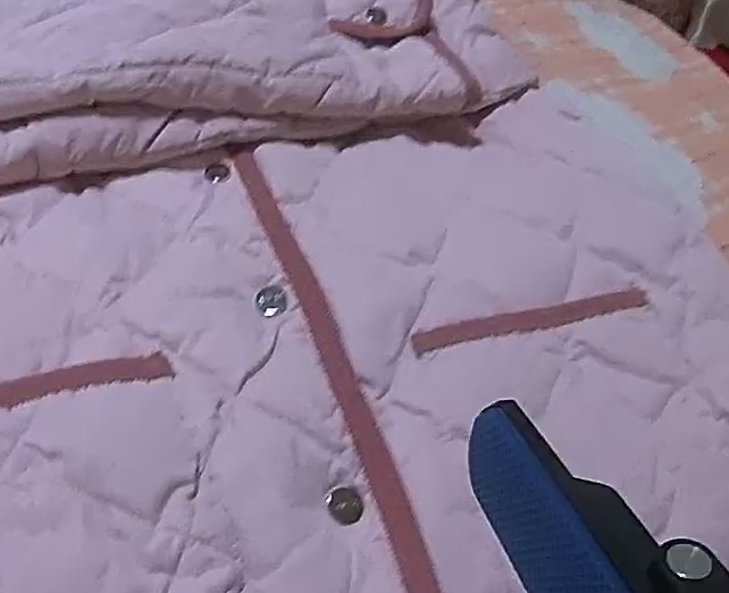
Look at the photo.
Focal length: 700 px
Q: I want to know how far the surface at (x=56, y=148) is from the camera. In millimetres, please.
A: 332 mm.
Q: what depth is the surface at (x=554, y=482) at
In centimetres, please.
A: 10 cm.
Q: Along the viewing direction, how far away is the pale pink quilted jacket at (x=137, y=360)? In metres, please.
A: 0.27 m.
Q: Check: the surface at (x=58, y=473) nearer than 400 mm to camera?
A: Yep.
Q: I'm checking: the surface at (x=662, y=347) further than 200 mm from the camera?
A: Yep.
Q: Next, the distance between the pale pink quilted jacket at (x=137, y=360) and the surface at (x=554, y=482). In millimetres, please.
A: 211 mm.
